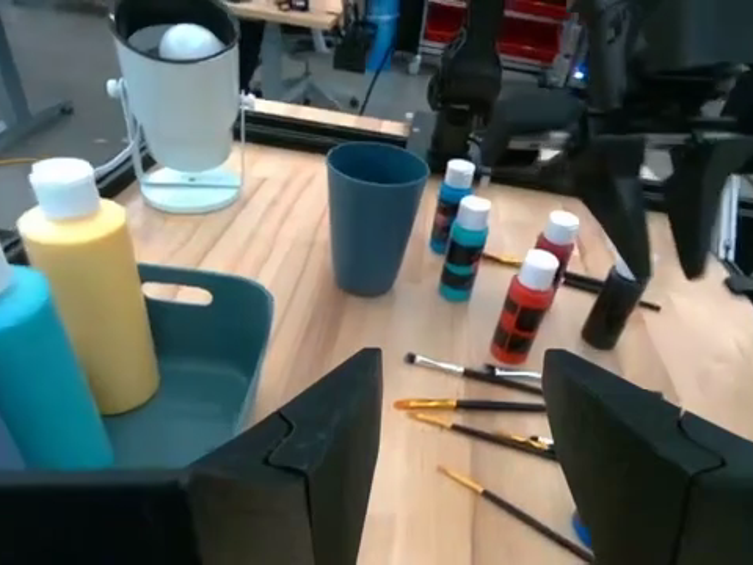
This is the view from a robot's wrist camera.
Does moving the red bottle at (532, 291) to the image centre require decreasing its x-coordinate?
yes
To shift a zoomed-in viewing window from the dark blue cup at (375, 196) over to the red bottle at (532, 291), would the window move left or right?
right
Would shifting the gripper slightly rightward, as seen by the camera, bring it nearer to the dark blue cup?
no
